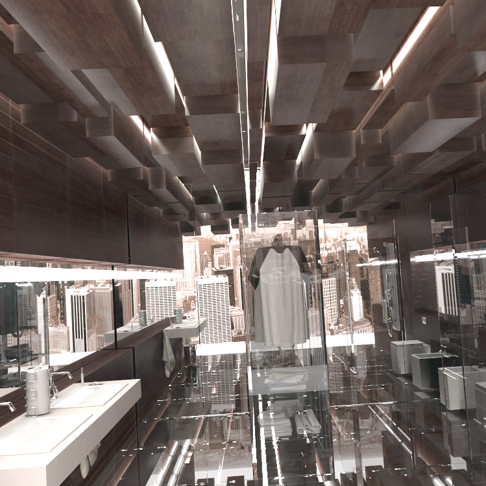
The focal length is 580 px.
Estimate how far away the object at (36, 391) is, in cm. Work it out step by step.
Edge pixels: (37, 367), (38, 415)
True span ≈ 27.3 cm
Apparent span = sqrt((38 - 37)^2 + (415 - 367)^2) = 48 px
Depth = focal length * true span / apparent span = 580 * 27.3 / 48 = 329.9 cm
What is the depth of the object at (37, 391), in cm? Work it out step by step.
Edge pixels: (37, 367), (38, 415)
True span ≈ 27.3 cm
Apparent span = sqrt((38 - 37)^2 + (415 - 367)^2) = 48 px
Depth = focal length * true span / apparent span = 580 * 27.3 / 48 = 329.9 cm
